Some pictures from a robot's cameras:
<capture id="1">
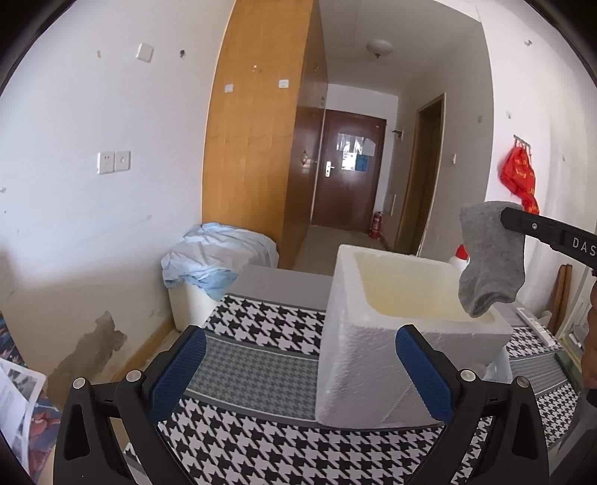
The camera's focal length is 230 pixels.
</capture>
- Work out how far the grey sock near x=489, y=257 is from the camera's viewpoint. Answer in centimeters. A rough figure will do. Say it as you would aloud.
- Sixteen centimetres.
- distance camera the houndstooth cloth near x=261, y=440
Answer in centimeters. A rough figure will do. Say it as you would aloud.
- Nineteen centimetres.
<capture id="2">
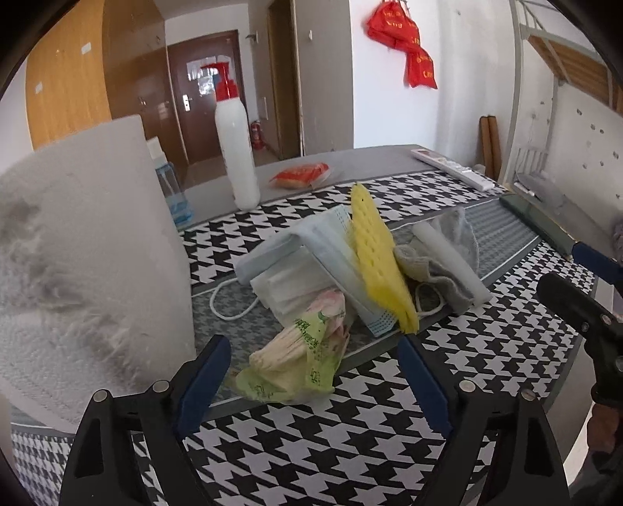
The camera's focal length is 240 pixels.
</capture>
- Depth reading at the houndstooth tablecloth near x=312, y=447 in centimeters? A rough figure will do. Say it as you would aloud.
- Eleven centimetres.
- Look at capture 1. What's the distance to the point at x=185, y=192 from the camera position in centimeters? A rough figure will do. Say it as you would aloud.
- One hundred twenty-three centimetres.
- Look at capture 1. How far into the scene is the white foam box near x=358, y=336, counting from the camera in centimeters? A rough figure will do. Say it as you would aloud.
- Fifteen centimetres.
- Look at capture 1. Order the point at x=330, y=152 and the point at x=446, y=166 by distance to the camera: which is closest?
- The point at x=446, y=166.
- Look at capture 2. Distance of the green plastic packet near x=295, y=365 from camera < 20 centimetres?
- Yep.
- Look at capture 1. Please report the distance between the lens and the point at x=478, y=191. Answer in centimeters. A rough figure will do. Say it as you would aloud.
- One hundred fourteen centimetres.
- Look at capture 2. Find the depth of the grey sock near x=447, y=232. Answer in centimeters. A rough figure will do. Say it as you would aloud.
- Twenty-three centimetres.
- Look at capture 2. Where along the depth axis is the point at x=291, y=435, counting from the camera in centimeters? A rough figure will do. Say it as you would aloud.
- Eleven centimetres.
